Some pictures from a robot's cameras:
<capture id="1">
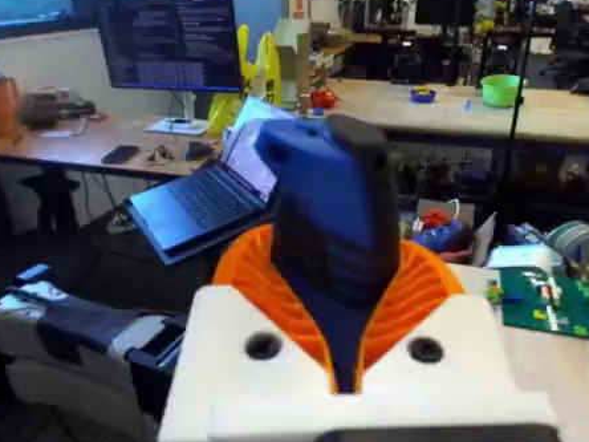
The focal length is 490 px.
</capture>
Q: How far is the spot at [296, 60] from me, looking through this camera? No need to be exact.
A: It's roughly 2.3 metres from the lens.
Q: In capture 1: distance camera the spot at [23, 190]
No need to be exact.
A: Estimated at 2.3 metres.
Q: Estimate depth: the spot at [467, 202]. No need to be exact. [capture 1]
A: 2.5 metres from the camera.
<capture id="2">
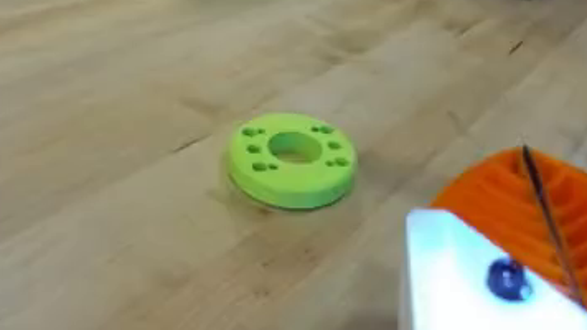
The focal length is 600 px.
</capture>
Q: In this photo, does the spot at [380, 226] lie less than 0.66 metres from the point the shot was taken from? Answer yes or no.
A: Yes.
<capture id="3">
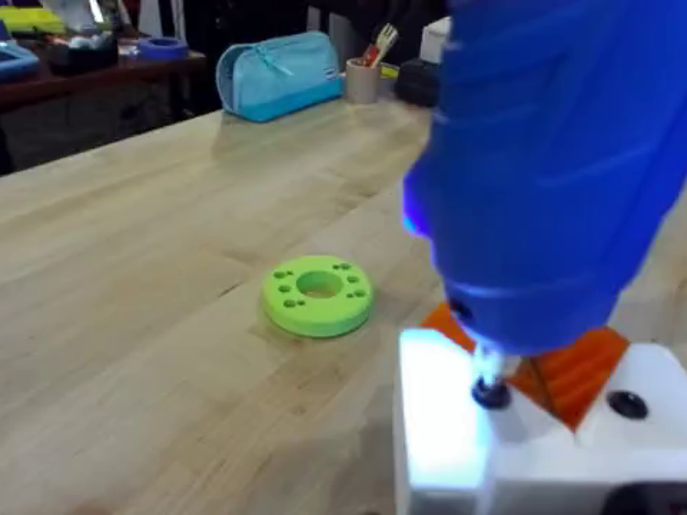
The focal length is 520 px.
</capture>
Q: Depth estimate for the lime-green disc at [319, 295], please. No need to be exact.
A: It's 0.4 metres away.
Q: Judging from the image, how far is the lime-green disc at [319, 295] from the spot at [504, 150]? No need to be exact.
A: They're about 0.4 metres apart.
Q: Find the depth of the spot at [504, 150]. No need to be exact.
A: About 0.1 metres from the camera.
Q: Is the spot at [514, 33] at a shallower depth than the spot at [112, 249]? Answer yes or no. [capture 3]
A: Yes.
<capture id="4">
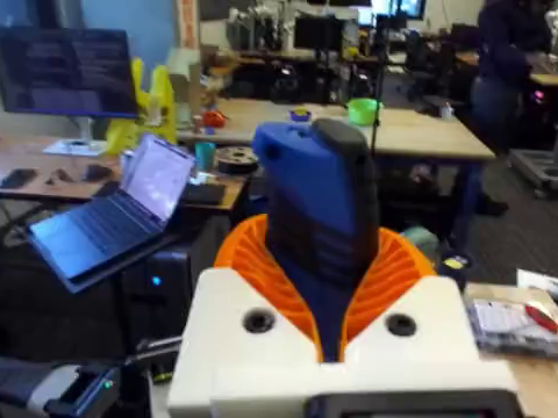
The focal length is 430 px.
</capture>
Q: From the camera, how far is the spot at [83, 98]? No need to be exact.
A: Roughly 1.9 metres from the viewpoint.
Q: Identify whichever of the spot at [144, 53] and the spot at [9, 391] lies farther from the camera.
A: It's the spot at [144, 53].
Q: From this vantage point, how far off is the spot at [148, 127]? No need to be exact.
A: Looks like 1.9 metres.
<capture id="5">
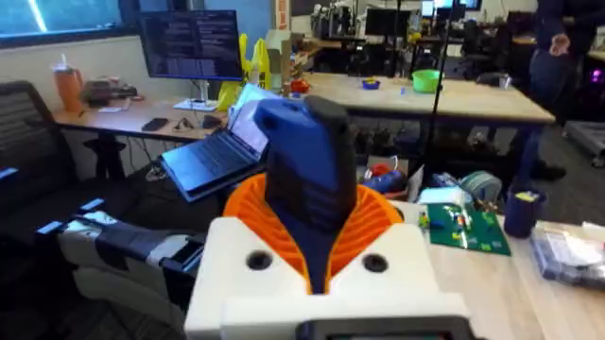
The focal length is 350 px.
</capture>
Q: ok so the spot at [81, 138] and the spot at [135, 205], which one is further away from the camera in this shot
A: The spot at [81, 138], I'd say.
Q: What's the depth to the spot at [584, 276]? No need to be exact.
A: The depth is 0.6 metres.
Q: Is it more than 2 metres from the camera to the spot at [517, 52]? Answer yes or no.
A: Yes.
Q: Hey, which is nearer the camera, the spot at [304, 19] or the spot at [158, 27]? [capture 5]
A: The spot at [158, 27] is closer to the camera.
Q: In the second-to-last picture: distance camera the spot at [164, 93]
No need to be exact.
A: About 2.0 metres from the camera.
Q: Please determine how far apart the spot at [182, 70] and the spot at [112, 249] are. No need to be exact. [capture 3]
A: They're about 1.0 metres apart.
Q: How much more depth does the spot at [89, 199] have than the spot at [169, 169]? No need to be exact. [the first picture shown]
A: About 1.2 metres further away.
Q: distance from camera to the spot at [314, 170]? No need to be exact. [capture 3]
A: Approximately 0.7 metres.
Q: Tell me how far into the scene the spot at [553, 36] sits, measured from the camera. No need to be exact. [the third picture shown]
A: Its depth is about 0.1 metres.
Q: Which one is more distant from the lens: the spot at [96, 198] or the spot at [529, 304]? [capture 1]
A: Looks like the spot at [96, 198].
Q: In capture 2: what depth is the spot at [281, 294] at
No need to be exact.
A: Maybe 0.4 metres.
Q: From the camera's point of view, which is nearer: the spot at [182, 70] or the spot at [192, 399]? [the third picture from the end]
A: It looks like the spot at [192, 399] is nearer.
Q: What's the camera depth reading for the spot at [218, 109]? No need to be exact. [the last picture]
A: 1.9 metres, roughly.
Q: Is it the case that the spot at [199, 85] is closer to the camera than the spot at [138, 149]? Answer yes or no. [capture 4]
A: No.
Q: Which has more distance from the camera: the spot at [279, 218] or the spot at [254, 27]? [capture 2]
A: I'd go with the spot at [254, 27].
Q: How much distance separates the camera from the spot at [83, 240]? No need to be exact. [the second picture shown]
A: It's 0.4 metres away.
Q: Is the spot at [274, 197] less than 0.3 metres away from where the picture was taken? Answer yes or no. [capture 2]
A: No.
